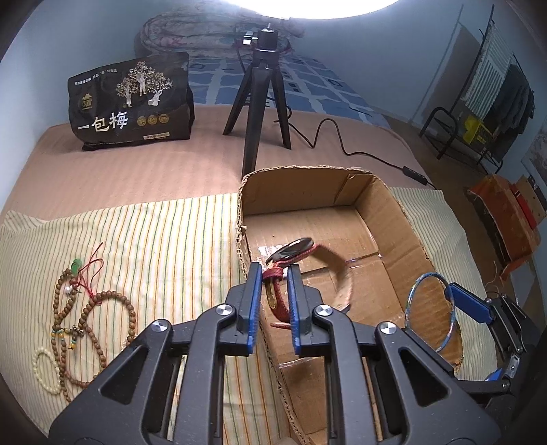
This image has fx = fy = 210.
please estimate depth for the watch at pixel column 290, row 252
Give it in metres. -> roughly 0.126 metres
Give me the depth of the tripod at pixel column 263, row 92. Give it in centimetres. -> roughly 21.8 centimetres
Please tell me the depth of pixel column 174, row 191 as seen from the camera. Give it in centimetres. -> roughly 24.3 centimetres
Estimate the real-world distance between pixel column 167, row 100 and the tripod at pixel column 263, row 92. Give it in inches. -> roughly 5.9 inches
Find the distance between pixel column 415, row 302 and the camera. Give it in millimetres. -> roughly 177 millimetres
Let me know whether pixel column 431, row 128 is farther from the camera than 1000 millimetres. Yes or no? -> yes
